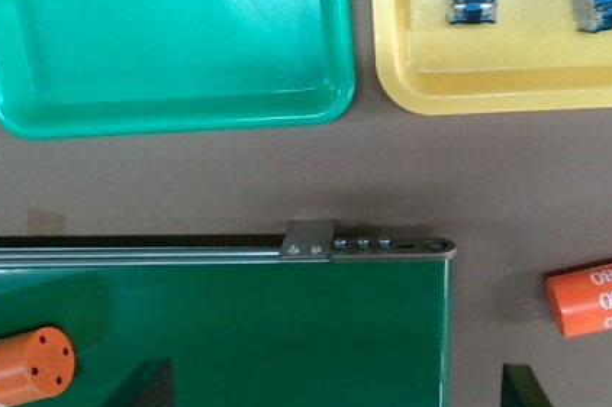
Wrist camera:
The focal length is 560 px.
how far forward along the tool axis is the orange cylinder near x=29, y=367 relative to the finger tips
About 7.1 inches.
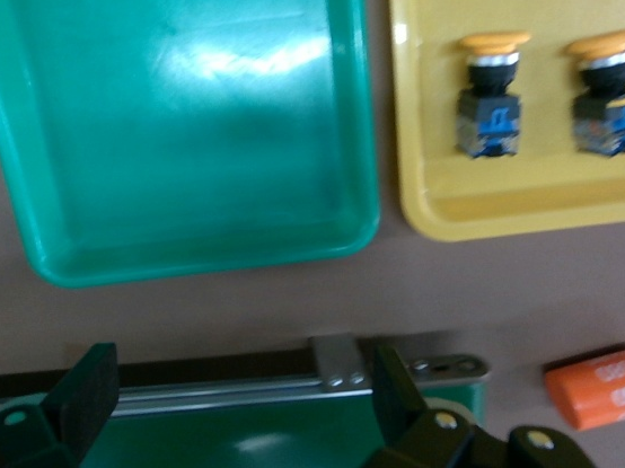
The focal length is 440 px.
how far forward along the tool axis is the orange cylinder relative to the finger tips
About 6.3 inches.
